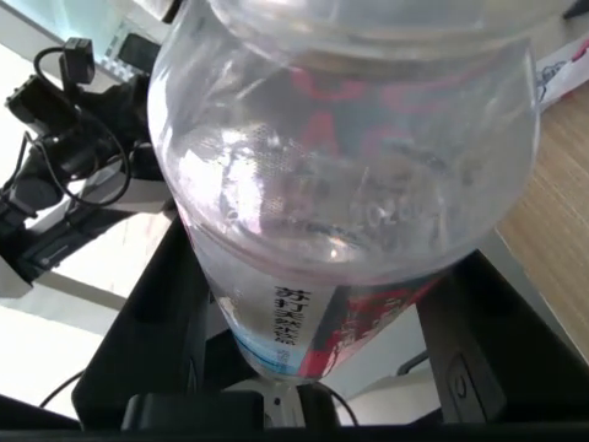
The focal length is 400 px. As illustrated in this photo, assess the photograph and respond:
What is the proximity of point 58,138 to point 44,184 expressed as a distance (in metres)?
0.09

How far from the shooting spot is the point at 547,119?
1.372ft

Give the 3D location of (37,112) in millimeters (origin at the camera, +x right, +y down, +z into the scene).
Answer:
(-361, -153, 535)

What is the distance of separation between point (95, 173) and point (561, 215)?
60.3cm

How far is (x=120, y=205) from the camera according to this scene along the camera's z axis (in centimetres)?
61.8

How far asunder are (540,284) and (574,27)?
0.28 meters

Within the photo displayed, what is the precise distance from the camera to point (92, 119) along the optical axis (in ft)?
1.84

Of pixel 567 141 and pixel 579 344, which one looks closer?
pixel 579 344

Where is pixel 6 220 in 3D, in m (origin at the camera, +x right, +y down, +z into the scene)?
(-0.492, -0.001, 0.650)

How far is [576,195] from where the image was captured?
365mm

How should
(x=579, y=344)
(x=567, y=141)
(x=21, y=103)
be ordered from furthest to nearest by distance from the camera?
(x=21, y=103) → (x=567, y=141) → (x=579, y=344)

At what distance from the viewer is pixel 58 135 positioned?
1.855 feet

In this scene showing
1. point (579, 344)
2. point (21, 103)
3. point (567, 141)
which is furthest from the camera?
point (21, 103)

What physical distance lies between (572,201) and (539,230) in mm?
35

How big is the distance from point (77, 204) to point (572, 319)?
0.66 m

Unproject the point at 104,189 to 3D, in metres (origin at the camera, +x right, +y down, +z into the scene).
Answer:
(-0.299, -0.049, 0.610)

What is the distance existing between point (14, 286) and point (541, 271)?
81.5 cm

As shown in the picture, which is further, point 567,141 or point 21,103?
point 21,103

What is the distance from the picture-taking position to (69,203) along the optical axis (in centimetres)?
65.5

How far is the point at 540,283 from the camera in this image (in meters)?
0.35

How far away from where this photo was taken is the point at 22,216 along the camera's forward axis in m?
0.65

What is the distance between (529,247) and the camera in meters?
0.37
